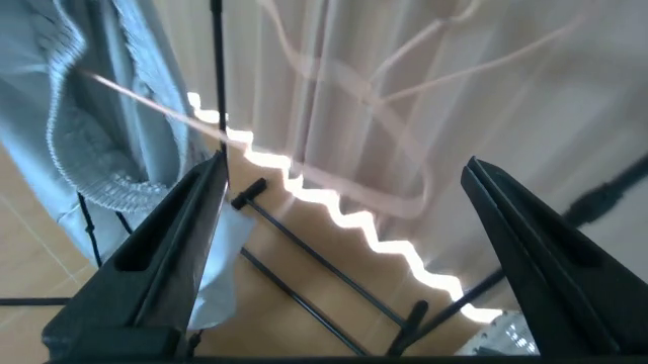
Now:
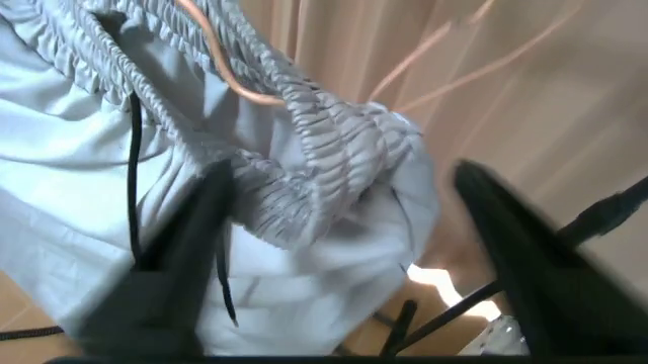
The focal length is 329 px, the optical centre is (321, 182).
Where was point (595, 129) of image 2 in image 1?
[603, 134]
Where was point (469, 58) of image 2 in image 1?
[481, 63]
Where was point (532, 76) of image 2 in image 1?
[541, 81]
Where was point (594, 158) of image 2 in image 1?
[603, 162]
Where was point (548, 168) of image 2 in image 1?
[557, 171]
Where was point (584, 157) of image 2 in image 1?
[593, 161]
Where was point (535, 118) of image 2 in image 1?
[544, 122]
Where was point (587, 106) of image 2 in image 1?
[594, 111]
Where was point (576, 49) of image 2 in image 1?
[582, 56]
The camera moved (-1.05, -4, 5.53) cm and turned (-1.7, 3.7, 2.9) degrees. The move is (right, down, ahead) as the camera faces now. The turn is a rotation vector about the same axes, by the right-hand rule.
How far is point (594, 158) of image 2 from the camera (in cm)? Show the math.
Same point in image 1: (603, 162)
Lens distortion: small
Corrected for the turn = (603, 162) rotated by (1.7, -3.7, -2.9) degrees = (567, 140)
Disparity in x = 567 - 594 = -27 px
Pixels from centre = 567 - 321 = 246 px
Depth = (focal length · move right - pixels from centre · move ahead) / disparity = (329 · (-1.05) - 246 · 5.53) / (-27) = (-345.45 - 1360.38) / (-27) = -1705.83 / (-27) = 63.2 cm
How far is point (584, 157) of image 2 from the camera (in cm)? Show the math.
Same point in image 1: (593, 161)
Lens distortion: small
Corrected for the turn = (593, 161) rotated by (1.7, -3.7, -2.9) degrees = (558, 140)
Disparity in x = 558 - 584 = -26 px
Pixels from centre = 558 - 321 = 237 px
Depth = (focal length · move right - pixels from centre · move ahead) / disparity = (329 · (-1.05) - 237 · 5.53) / (-26) = (-345.45 - 1310.61) / (-26) = -1656.06 / (-26) = 63.7 cm
